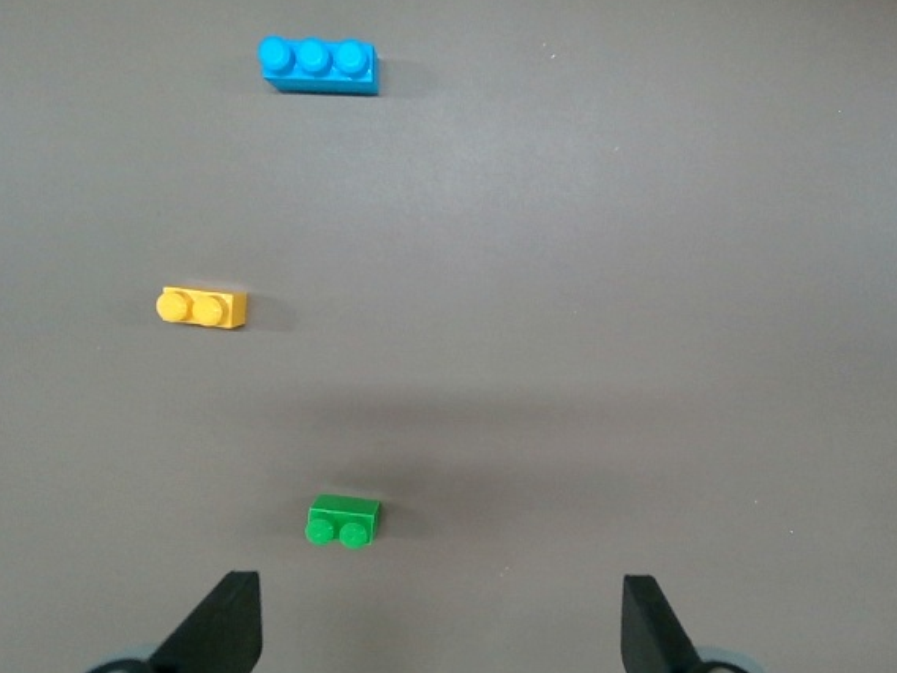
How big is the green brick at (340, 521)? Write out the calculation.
Actual span ≈ 6.5 cm
Opposite edges: (309, 517), (376, 526)
Span in the image = √((376 - 309)² + (526 - 517)²) = 68 px
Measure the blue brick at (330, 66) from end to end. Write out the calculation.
Actual span ≈ 9.7 cm
Opposite edges: (260, 63), (377, 68)
Span in the image = √((377 - 260)² + (68 - 63)²) = 117 px
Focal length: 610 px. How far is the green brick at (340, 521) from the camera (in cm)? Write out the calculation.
Depth = focal length × actual span / span in the image = 610 × 6.5 / 68 = 58.3 cm
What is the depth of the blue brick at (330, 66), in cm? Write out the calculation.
Depth = focal length × actual span / span in the image = 610 × 9.7 / 117 = 50.6 cm
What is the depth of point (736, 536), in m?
0.643
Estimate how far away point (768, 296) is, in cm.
60.3
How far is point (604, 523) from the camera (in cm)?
63.6
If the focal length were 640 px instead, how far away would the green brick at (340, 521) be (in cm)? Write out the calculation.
Depth = focal length × actual span / span in the image = 640 × 6.5 / 68 = 61.2 cm
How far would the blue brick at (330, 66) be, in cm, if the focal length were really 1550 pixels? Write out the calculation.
Depth = focal length × actual span / span in the image = 1550 × 9.7 / 117 = 128.5 cm
